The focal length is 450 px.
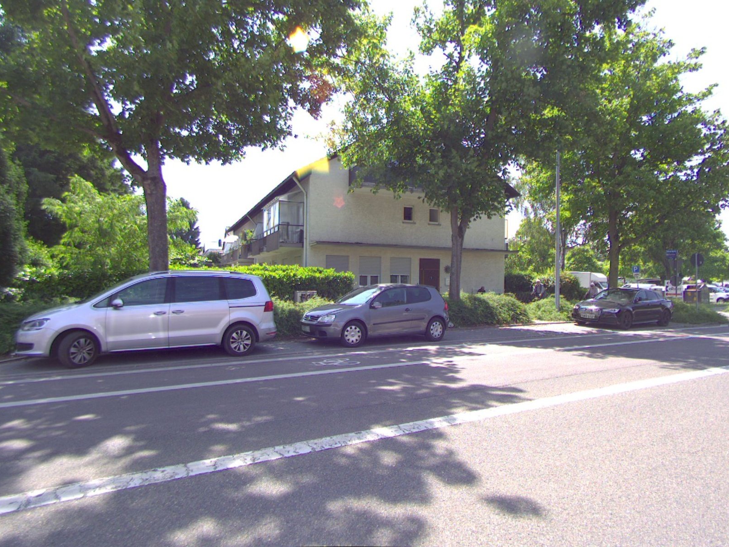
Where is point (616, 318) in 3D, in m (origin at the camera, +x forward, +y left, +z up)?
(16.60, -9.16, -1.58)

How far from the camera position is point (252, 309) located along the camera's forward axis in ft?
30.7

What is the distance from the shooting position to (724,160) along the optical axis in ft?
62.2

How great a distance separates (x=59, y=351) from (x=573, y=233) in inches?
1097

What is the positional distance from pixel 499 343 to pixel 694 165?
17.2 m

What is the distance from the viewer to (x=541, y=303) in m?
19.3

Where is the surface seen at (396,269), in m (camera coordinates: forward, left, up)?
(24.23, -1.69, 0.21)

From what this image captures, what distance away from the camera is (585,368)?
7533 millimetres

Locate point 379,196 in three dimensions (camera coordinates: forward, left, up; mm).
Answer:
(23776, -779, 3932)

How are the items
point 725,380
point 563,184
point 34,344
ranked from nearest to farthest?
point 725,380 → point 34,344 → point 563,184

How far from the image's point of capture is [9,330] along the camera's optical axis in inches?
354

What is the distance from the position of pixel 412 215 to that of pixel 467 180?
9022mm

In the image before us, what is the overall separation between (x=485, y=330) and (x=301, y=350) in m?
6.52

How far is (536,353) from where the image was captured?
31.0 ft

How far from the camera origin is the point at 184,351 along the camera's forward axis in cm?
912

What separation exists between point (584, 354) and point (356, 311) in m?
4.95

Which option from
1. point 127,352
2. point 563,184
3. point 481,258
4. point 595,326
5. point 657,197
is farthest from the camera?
point 481,258

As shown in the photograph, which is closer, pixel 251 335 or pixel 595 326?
pixel 251 335

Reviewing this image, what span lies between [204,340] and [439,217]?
18472 millimetres

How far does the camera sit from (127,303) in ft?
26.6

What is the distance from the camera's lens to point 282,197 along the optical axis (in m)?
22.6

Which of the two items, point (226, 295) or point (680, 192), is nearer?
point (226, 295)
